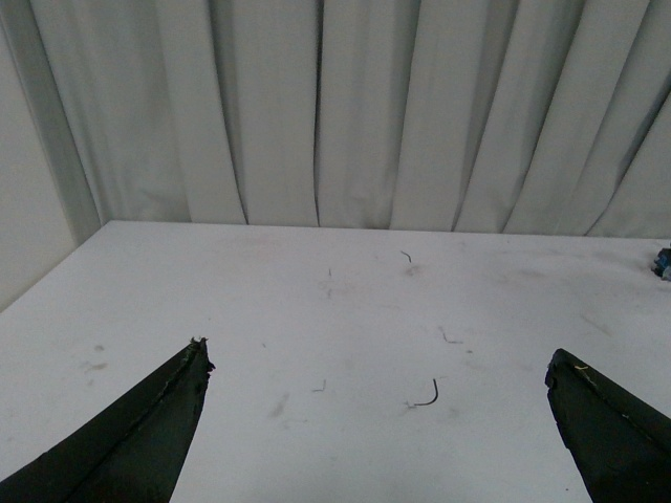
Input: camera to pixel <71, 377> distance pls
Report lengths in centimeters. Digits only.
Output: 42.6
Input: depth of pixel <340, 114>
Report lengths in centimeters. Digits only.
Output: 59.5
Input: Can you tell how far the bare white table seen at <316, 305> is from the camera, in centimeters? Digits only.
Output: 53.9
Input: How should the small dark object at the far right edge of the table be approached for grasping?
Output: The camera should first be turned to the right to bring the whole object into view, and the object should then be grasped gently.
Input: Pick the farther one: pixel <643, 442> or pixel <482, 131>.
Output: pixel <482, 131>
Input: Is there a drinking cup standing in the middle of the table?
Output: No, there is not.
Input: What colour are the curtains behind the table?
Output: The curtains are light grey.
